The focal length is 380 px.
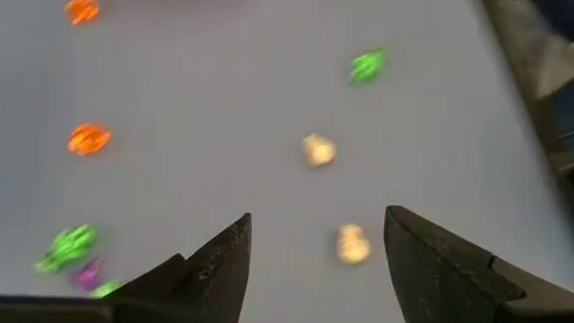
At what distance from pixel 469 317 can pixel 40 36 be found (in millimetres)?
373

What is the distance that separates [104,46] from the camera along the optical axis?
1.022 ft

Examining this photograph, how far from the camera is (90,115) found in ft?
0.92

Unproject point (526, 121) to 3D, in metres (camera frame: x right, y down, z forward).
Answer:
(0.179, -0.030, 0.288)

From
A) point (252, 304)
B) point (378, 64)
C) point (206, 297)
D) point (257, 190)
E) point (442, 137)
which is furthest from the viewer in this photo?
point (378, 64)

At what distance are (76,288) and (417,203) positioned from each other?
0.23 meters

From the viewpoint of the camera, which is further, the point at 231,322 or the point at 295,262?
the point at 295,262

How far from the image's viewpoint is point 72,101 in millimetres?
287

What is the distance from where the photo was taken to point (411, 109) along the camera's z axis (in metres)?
0.29

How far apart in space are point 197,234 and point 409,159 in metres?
0.15

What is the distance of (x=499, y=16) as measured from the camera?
0.33m

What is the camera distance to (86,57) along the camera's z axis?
0.31 meters

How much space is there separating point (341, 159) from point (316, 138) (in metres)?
0.02

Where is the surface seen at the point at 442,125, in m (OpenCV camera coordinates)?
(0.114, -0.026, 0.284)

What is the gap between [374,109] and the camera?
289 millimetres

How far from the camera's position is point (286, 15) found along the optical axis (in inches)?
12.95

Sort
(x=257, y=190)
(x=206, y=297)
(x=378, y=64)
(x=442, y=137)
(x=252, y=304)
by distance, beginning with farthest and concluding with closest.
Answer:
1. (x=378, y=64)
2. (x=442, y=137)
3. (x=257, y=190)
4. (x=252, y=304)
5. (x=206, y=297)

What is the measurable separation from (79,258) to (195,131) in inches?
4.45

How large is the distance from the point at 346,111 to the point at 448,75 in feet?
0.30

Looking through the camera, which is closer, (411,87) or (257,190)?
(257,190)

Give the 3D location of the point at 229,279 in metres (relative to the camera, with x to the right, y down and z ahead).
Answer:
(-0.012, 0.024, 0.076)

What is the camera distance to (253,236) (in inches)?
9.64
